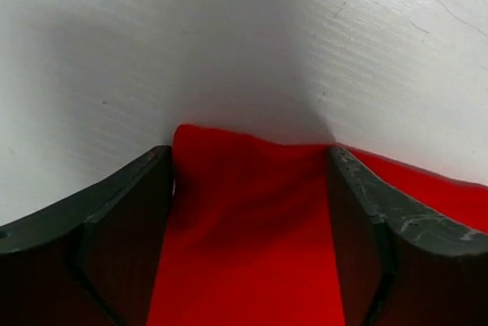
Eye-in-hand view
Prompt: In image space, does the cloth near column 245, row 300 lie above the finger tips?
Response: No.

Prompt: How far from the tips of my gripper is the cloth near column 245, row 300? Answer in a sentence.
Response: The gap is 2.7 in.

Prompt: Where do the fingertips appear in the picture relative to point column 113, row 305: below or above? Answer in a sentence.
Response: In the picture, the fingertips are above point column 113, row 305.

